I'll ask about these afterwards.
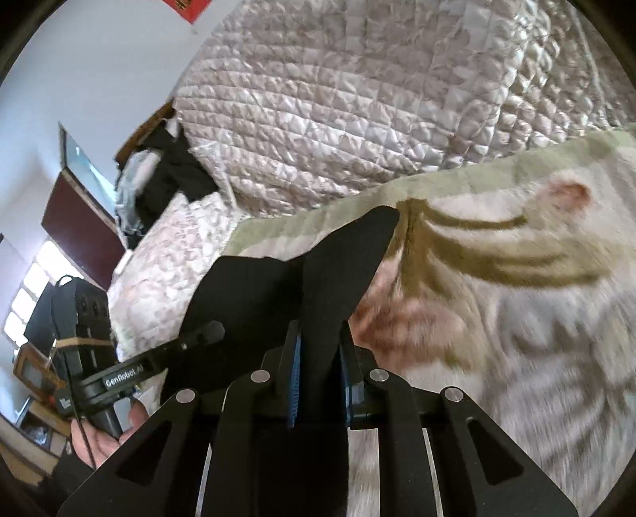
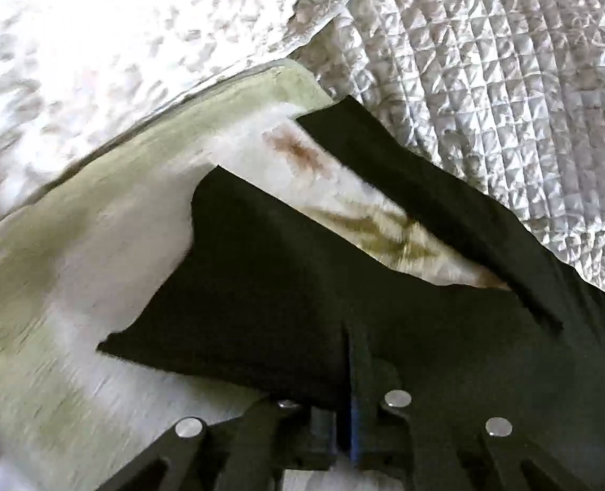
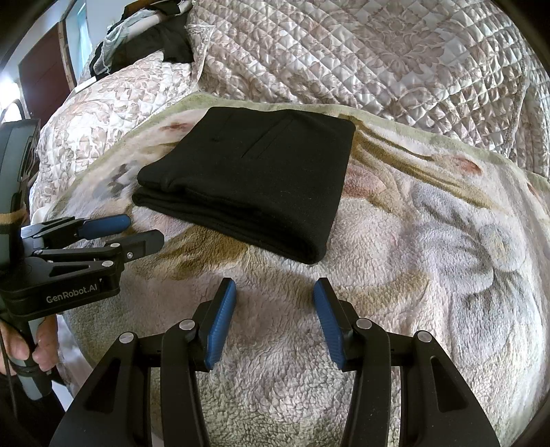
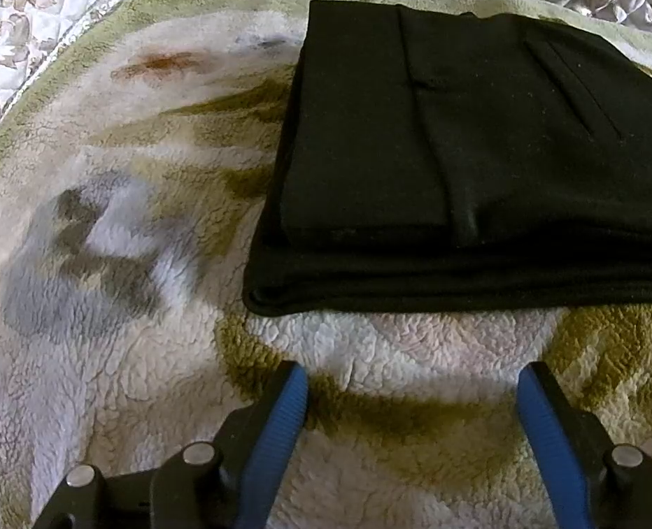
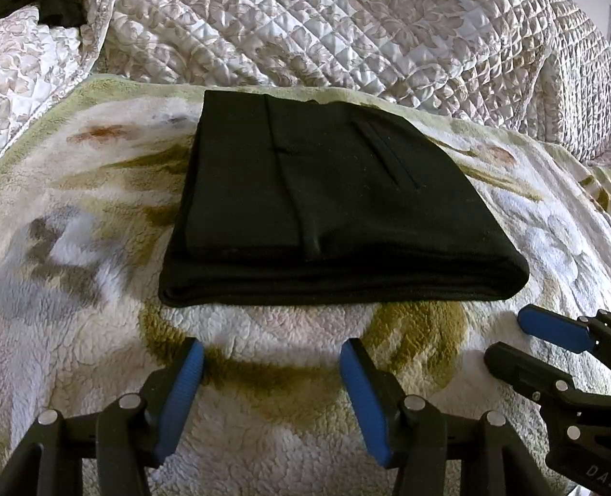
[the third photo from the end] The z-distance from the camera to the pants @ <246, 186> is 14.1 centimeters.
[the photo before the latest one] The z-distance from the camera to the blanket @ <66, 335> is 12.9 centimeters.
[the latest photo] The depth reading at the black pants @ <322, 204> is 14.4 centimeters.
